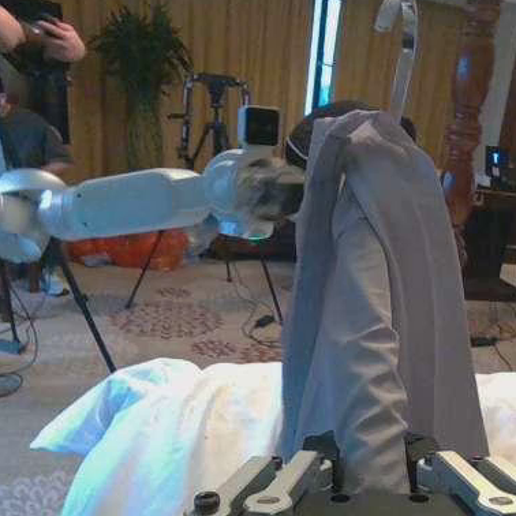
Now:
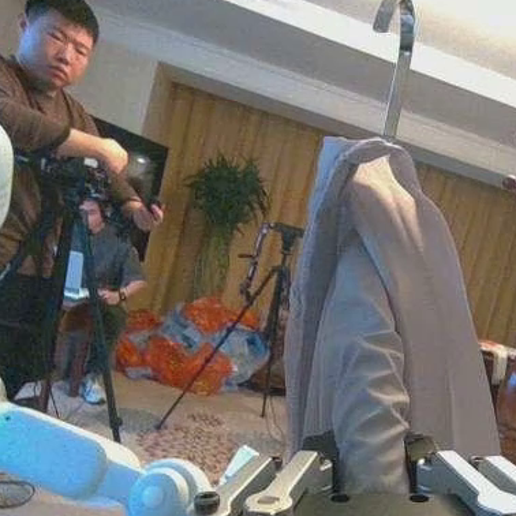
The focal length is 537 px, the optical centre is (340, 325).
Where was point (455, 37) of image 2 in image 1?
out of view
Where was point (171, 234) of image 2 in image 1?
[92, 109]
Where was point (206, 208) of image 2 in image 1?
[123, 73]
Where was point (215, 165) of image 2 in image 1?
[119, 20]
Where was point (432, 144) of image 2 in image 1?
out of view
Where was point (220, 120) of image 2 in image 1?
out of view
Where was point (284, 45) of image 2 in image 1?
out of view
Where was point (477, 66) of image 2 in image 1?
out of view
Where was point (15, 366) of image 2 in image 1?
out of view
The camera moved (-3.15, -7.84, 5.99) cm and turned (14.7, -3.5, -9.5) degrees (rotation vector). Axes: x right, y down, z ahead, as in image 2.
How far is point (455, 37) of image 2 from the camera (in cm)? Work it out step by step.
Same point in image 1: out of view, so can't triangulate
Depth: about 323.4 cm
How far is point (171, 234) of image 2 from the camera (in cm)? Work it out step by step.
Same point in image 1: (92, 109)
Lens distortion: small
Corrected for the turn = (92, 109) rotated by (-14.7, 3.5, 9.5) degrees = (171, 229)
Shift in y = 229 - 234 = -5 px, too small to triangulate
Depth: about 474.2 cm
